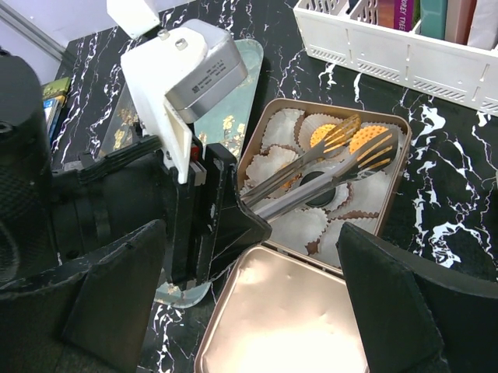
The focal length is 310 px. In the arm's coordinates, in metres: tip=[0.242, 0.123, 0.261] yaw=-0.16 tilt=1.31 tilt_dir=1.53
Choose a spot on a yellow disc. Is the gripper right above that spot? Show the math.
Yellow disc: pixel (369, 132)
Going straight down, the gripper lands at: (338, 282)
Offset right in the picture ≈ 0.064 m
Offset up in the picture ≈ 0.146 m
Picture right, in the arm's axes = (cos(yaw), sin(yaw)) = (cos(-0.16), sin(-0.16)) = (0.987, -0.159)
Picture up, in the arm's axes = (-sin(yaw), cos(yaw)) = (0.159, 0.987)
Move = offset right · picture right + offset up · picture up = 0.064 · (0.987, -0.159) + 0.146 · (0.159, 0.987) = (0.086, 0.134) m
Goal = tip + move = (0.242, 0.123) + (0.086, 0.134) = (0.328, 0.257) m
Length of the move = √(0.086² + 0.134²) = 0.159 m
Lined up (within 0.02 m)? 0.159 ≥ 0.02, so no
